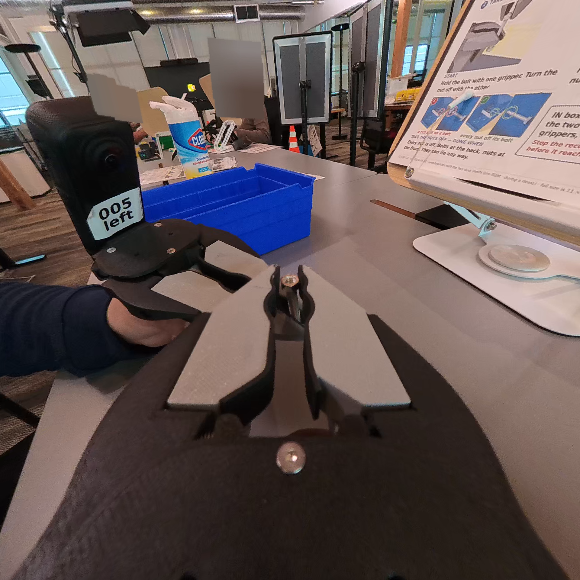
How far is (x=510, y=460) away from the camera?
0.544 ft

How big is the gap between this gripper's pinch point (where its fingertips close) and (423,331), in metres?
0.186

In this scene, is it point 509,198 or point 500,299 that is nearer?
point 509,198

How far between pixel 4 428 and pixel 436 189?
1745 millimetres

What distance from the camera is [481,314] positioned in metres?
0.266

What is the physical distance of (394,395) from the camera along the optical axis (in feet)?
0.217

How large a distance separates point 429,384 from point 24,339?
1.183 feet

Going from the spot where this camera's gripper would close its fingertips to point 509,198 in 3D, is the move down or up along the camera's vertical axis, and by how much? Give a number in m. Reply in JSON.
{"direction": "up", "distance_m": 0.064}

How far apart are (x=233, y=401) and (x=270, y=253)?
37.0 centimetres

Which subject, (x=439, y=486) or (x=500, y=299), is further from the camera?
(x=500, y=299)

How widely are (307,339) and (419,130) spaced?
1.157ft

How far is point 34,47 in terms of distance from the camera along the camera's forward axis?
323.3 centimetres

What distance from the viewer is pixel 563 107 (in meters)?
0.199

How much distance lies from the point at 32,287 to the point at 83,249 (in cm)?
284.6

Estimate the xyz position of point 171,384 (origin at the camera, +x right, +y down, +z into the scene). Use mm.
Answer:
(-33, 26, 68)

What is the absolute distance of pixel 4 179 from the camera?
11.715 feet

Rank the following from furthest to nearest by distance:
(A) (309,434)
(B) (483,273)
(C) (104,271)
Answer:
(B) (483,273), (A) (309,434), (C) (104,271)

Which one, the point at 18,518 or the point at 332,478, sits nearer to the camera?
the point at 332,478

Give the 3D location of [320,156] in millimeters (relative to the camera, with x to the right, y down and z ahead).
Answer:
(522, -2297, 4182)

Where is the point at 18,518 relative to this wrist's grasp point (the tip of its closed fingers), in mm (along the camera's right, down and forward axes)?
(-190, 174, 18)

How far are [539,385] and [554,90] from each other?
0.249 metres

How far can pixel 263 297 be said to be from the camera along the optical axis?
4.11 inches

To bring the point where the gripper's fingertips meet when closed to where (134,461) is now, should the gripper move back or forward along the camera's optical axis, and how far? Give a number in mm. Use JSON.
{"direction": "back", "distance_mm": 101}

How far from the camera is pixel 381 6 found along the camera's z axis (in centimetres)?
72.8

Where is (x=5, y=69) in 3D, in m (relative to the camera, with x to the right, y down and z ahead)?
(-5.104, -3.949, 4.367)

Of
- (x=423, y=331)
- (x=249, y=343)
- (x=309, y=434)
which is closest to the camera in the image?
(x=249, y=343)

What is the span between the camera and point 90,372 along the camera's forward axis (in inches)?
10.42
